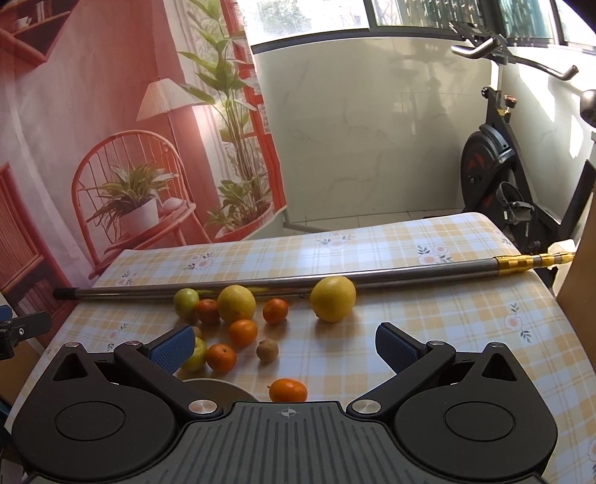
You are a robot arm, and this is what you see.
<question>What is the true 3D distance from the big lemon at <332, 299> to the exercise bike at <495, 175>? [millimeters]</question>
<answer>Around 980 millimetres, point to point.</answer>
<question>width of the big lemon at <332, 299>? [millimeters]</question>
<answer>That'd be about 63 millimetres.</answer>
<question>distance camera the orange at <288, 390>
[millimeters]</question>
<answer>Looks like 262 millimetres.</answer>
<question>The exercise bike at <495, 175> vs the big lemon at <332, 299>, which is nearer the lens?</question>
<answer>The big lemon is closest.</answer>
